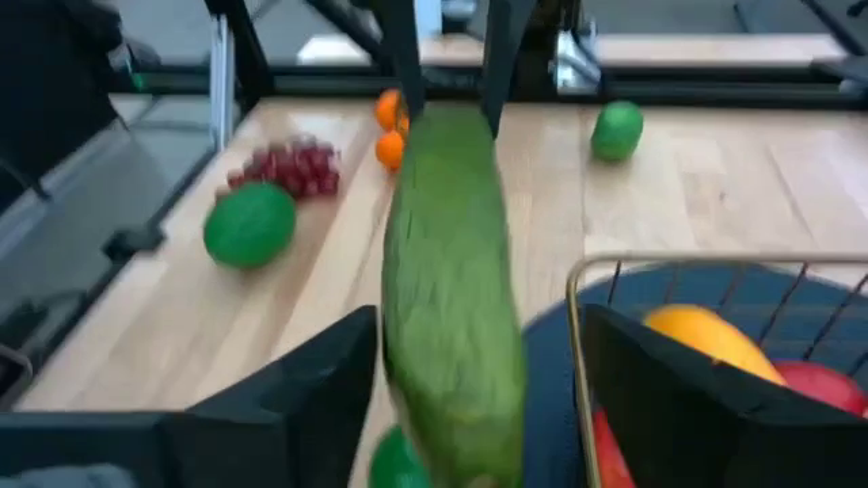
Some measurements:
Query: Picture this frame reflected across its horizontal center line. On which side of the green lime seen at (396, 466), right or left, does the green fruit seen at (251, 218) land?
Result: left
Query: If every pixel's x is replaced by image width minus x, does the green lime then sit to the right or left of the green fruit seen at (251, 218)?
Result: left
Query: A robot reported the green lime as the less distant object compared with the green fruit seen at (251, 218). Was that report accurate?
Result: yes
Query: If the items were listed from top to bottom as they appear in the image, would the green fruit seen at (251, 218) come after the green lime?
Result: no
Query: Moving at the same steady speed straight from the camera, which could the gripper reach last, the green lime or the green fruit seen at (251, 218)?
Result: the green fruit
